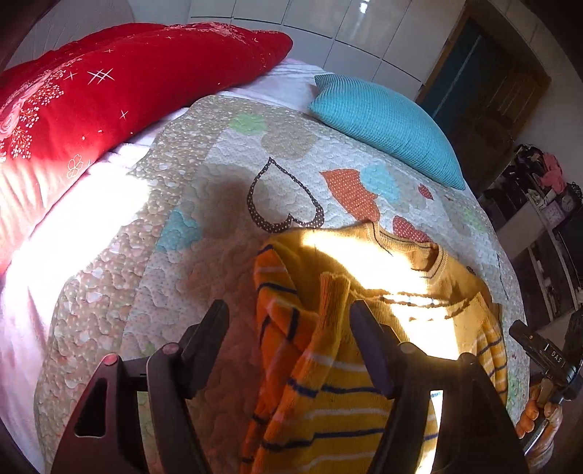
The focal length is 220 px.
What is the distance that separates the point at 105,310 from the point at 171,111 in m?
0.356

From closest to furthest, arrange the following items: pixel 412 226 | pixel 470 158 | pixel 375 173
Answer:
pixel 412 226 → pixel 375 173 → pixel 470 158

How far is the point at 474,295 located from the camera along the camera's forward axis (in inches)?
10.62

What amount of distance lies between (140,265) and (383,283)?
260 millimetres

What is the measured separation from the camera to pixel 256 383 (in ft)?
0.535

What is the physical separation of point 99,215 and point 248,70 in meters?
0.523

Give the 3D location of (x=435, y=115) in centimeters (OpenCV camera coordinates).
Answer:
(197.7, -173.8, 217.4)

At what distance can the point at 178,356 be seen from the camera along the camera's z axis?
70 mm

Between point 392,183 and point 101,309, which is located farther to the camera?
point 392,183

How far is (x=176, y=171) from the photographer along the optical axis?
10.07 inches

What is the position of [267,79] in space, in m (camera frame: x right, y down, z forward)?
(-0.076, -0.570, 0.625)

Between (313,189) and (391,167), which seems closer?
(313,189)

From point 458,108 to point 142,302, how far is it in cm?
352.8

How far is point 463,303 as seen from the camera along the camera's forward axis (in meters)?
0.232

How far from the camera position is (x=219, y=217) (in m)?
0.244

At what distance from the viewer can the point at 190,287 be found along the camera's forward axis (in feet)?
0.626

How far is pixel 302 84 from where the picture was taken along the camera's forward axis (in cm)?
68.0

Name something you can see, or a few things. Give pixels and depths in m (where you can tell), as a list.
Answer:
- small yellow sweater (364, 277): 0.237 m
- turquoise pillow (383, 120): 0.385 m
- quilt (175, 233): 0.212 m
- red pillow (91, 91)
